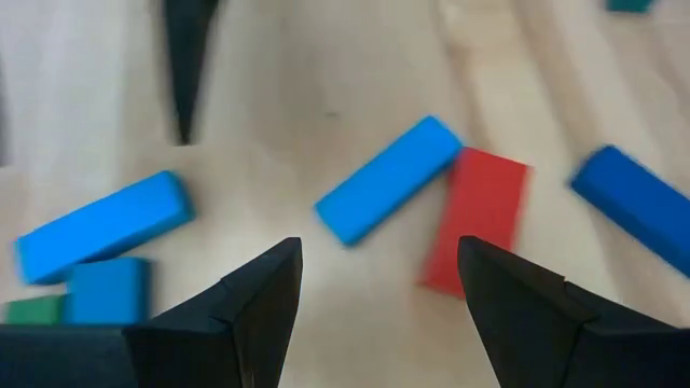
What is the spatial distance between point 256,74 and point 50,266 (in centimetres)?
13.7

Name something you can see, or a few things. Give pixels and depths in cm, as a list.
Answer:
- red block (477,220): 14.1 cm
- blue block (388,179): 16.3 cm

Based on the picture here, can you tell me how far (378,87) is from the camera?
194 mm

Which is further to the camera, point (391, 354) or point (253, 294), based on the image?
point (391, 354)

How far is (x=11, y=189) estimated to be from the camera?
0.18 metres

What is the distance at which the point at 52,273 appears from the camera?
15.6 cm

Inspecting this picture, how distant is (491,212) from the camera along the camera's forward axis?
142 mm

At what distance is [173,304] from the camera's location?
0.16 meters

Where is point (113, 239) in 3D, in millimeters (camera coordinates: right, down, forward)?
(-107, 19, 159)

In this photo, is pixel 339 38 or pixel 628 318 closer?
pixel 628 318

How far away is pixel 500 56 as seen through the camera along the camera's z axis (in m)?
0.20

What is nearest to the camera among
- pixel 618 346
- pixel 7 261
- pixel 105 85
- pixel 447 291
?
pixel 618 346

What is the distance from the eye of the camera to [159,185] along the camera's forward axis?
16.6 cm

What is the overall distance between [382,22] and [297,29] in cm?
5.1

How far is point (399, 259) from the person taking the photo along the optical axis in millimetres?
166

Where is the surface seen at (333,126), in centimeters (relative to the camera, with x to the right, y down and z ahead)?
(-0.8, -3.8, 18.8)

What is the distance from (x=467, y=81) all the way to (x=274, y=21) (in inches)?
4.70
